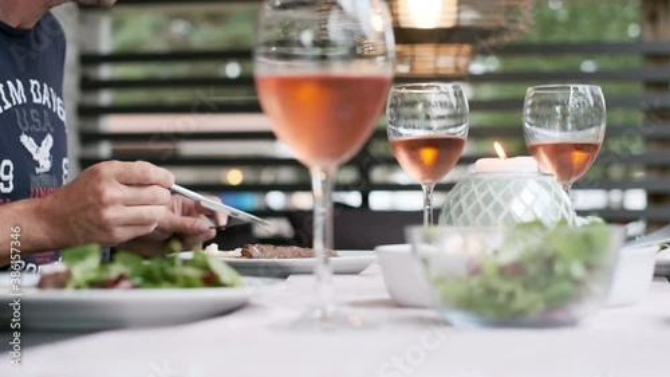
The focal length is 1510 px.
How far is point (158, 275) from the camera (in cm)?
138.0
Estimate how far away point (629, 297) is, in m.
1.45
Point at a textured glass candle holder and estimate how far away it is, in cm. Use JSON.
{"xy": [507, 200], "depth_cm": 160.3}
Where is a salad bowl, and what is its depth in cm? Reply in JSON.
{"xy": [517, 273], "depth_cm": 124.8}
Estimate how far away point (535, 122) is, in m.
1.85
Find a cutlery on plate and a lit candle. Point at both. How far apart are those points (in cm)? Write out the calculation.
Cutlery on plate: pixel (221, 208), depth ≈ 178.6 cm
Lit candle: pixel (505, 164), depth ≈ 162.5 cm
Difference in the image plane ≈ 32.1 cm
Depth difference = 178.6 - 162.5 = 16.1 cm
Total distance = √(difference in the image plane² + depth difference²) = √(32.1² + 16.1²) = 35.9 cm
